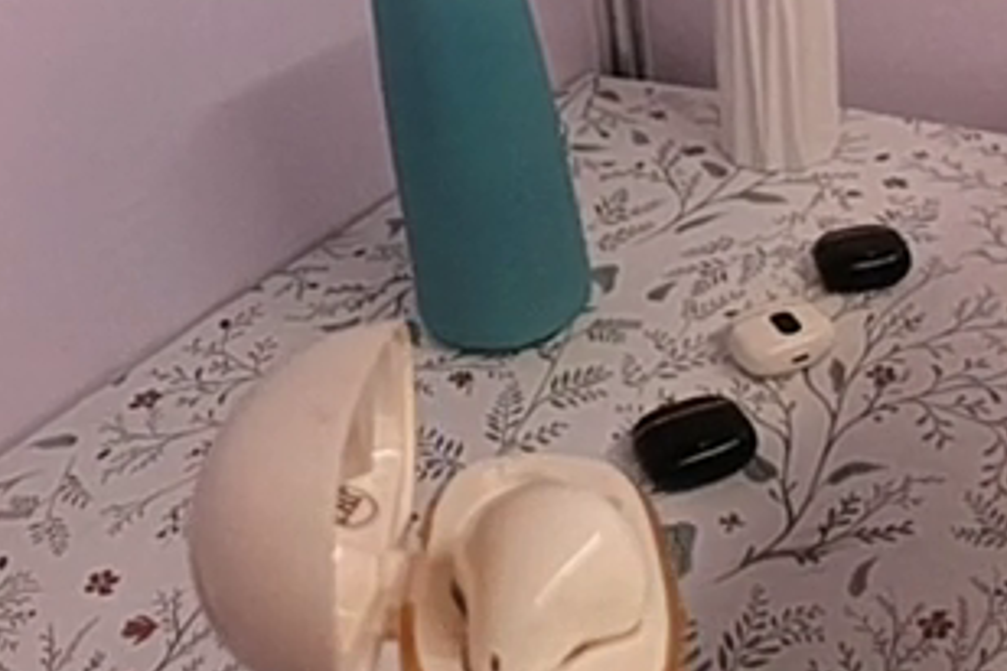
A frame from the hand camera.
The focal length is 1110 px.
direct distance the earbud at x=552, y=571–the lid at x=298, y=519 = 2 cm
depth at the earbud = 8 cm
